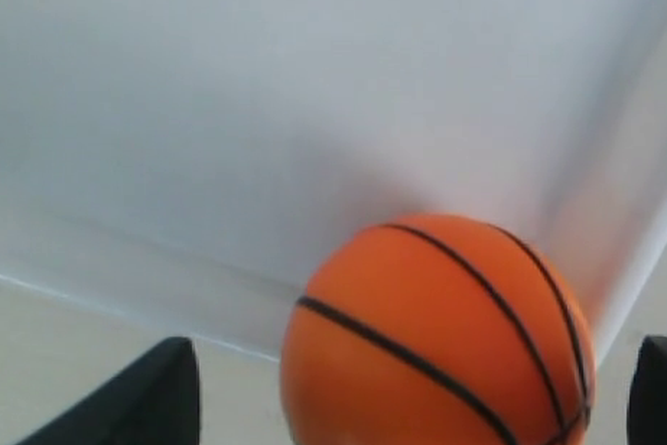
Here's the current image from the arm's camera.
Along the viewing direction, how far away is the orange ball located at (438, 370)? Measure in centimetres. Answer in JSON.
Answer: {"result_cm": 11.2}
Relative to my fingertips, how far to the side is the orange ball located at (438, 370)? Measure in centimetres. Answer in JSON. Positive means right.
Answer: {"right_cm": 0.3}
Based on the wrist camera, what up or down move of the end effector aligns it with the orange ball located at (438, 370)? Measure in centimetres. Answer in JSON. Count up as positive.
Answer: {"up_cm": 0.7}
